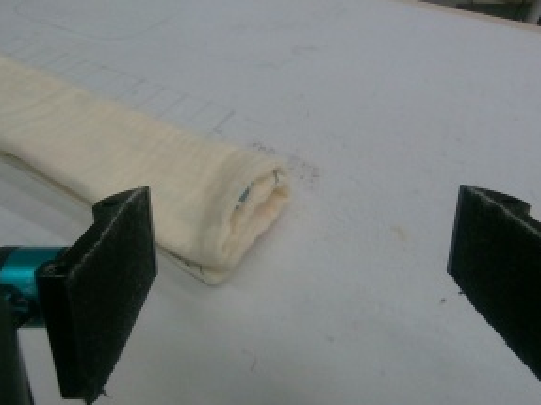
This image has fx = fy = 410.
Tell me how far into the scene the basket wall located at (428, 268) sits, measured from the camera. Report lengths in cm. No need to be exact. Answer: basket wall not found
Find the distance between the cloth located at (238, 204) and the camera. Report lengths in cm. No need to be exact. Answer: 18
